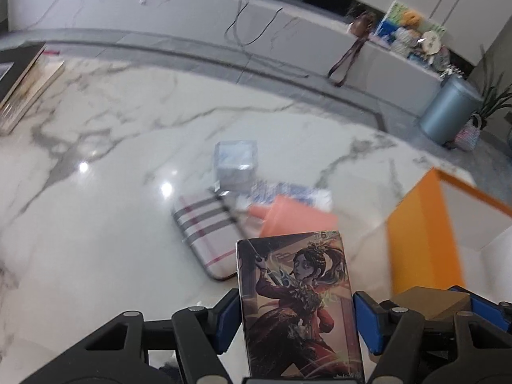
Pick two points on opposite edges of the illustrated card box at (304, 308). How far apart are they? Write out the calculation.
True size ≈ 5.3 cm
Endpoints: (242, 315), (353, 304)
Size in the image = √((353 - 242)² + (315 - 304)²) = 112 px
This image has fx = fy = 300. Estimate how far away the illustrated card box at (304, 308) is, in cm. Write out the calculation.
Distance from the camera = focal length × true size / size in the image = 300 × 5.3 / 112 = 14.2 cm
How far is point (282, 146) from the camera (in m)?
0.449
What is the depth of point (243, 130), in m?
0.439
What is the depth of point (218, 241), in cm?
29.3
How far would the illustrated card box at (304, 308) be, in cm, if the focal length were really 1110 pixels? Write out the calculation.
Distance from the camera = focal length × true size / size in the image = 1110 × 5.3 / 112 = 52.5 cm
